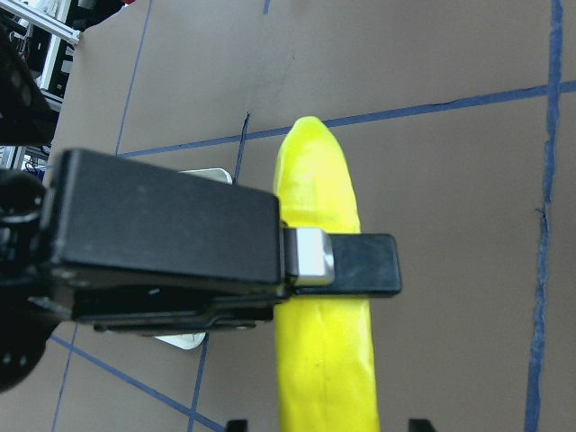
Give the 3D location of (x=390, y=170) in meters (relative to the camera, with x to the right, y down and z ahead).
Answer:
(0.109, -0.048, 0.450)

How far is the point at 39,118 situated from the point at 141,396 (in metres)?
0.571

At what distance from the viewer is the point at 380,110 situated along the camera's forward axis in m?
0.475

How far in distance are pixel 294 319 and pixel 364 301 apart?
0.90 inches

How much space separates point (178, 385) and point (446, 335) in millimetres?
394

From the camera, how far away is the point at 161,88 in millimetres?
820

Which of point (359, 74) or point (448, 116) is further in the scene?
point (359, 74)

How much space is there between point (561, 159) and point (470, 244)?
0.101 metres

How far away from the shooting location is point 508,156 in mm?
375

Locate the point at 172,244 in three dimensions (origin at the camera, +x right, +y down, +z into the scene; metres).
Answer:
(-0.025, 0.006, 0.089)

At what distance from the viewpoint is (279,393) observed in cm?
13.7

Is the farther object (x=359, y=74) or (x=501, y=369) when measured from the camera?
(x=359, y=74)

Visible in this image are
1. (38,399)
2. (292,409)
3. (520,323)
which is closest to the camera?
(292,409)

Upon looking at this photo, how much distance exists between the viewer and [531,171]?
360 mm

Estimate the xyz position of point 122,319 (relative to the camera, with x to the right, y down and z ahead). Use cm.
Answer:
(-4.5, 2.8, 11.2)

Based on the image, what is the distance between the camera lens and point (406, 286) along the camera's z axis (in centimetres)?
40.9

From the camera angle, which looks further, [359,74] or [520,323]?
[359,74]

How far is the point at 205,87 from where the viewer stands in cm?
71.9

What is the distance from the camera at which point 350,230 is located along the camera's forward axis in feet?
0.450

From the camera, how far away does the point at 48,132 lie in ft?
0.637

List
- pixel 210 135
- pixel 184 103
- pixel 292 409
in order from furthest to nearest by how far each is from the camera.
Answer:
pixel 184 103 → pixel 210 135 → pixel 292 409

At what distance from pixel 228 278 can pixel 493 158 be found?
1.176ft

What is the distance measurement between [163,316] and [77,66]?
1262 mm
